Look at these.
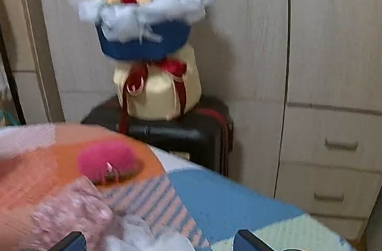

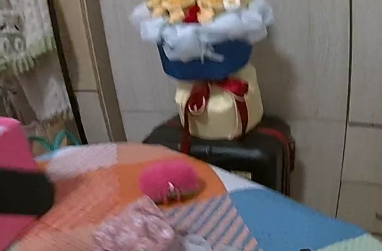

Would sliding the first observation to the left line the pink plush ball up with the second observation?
No.
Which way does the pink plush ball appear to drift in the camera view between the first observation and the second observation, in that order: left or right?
Right.
